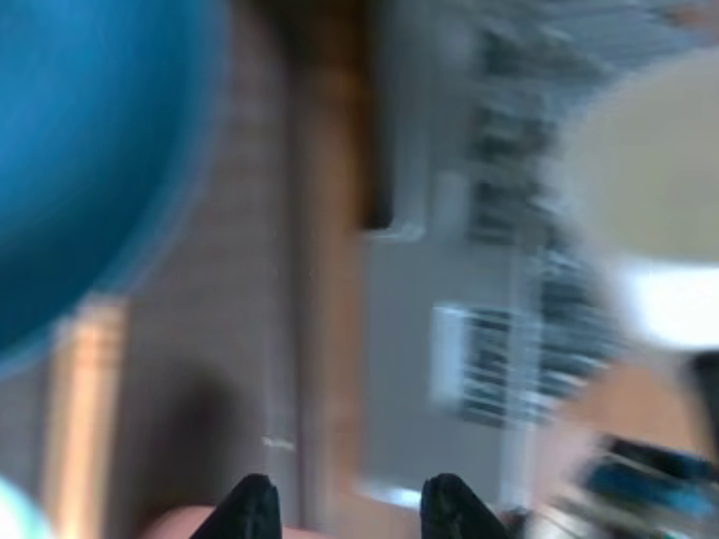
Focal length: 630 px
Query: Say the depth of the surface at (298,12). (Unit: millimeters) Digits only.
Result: 305
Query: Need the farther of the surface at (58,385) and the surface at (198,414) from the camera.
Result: surface at (198,414)
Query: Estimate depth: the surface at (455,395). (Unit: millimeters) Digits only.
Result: 341
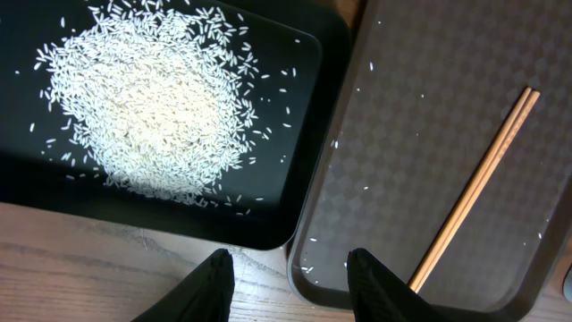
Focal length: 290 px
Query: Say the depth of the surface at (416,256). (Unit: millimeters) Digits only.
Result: 303
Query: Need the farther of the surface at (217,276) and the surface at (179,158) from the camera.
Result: surface at (179,158)
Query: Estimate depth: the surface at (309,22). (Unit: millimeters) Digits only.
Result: 225
